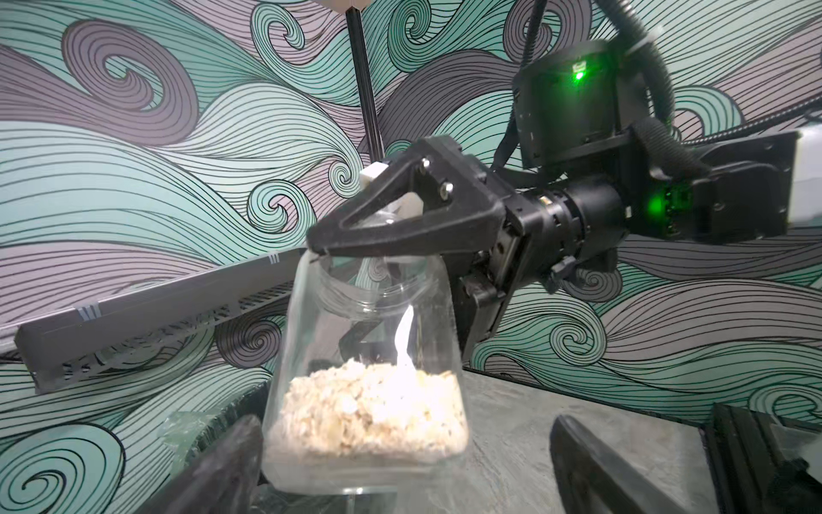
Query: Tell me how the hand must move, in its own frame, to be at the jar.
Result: 0.013 m left, 0.003 m up and 0.002 m back
